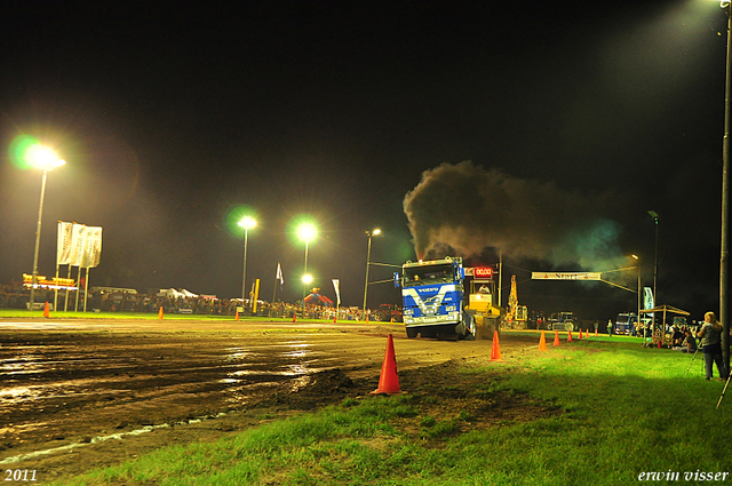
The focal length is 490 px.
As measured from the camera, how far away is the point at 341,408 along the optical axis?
256 inches

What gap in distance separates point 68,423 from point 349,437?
3.11 metres

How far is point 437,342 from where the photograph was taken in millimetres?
23781

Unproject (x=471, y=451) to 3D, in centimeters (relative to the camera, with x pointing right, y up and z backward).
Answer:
(98, -193, -457)

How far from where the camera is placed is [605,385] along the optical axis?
30.0 ft

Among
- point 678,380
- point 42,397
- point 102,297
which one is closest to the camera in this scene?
point 42,397

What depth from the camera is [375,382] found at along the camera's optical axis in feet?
30.5

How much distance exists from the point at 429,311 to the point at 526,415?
17.6 metres

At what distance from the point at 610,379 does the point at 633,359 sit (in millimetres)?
6994

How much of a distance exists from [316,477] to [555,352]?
16474 millimetres

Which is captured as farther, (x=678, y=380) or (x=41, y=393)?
(x=678, y=380)

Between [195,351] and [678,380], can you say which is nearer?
[678,380]

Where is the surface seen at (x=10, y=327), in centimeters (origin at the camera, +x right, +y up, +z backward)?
(-1311, -313, -1819)

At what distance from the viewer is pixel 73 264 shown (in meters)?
34.5

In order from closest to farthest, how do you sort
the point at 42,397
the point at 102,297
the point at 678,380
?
the point at 42,397, the point at 678,380, the point at 102,297

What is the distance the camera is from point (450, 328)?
80.7ft

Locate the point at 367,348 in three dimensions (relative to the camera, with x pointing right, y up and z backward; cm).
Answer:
(6, -376, -1761)

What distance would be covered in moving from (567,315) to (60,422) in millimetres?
62522

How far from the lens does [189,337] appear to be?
18266mm

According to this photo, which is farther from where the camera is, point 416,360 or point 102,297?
point 102,297

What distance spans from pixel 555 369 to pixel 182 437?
9662 mm

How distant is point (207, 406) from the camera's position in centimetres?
665

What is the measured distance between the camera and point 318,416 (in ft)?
19.3
